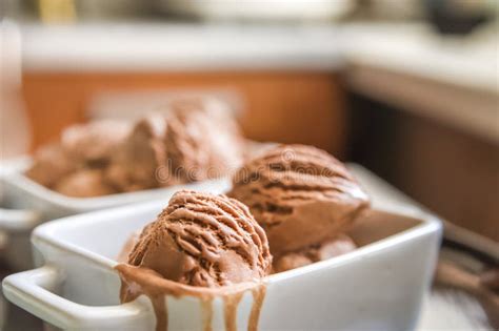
Question: Which one is farther, camera-wise: the surface at (x=1, y=262) or the surface at (x=267, y=283)?
Answer: The surface at (x=1, y=262).

Question: Checking: how far is the chocolate ice cream scoop at pixel (x=203, y=242) from my camera right now? In centimeters, please.
Answer: About 39.7 centimetres.

Question: Along the viewing direction, how far away is the surface at (x=246, y=277)? In centimeters, please.
Answer: About 39.7 centimetres.

Question: How far into the scene is the surface at (x=7, y=228), counting from the camera? In centimeters, please.
Answer: About 45.5 centimetres.

Question: If you measured straight from the surface at (x=267, y=283) to the chocolate ice cream scoop at pixel (x=203, y=242) with a ruler, what would you get? In centimeters, please.
Answer: About 2.8 centimetres.

Question: What distance separates the surface at (x=1, y=262) from the surface at (x=7, y=228)? In centimeters, please.
Answer: About 1.8 centimetres.

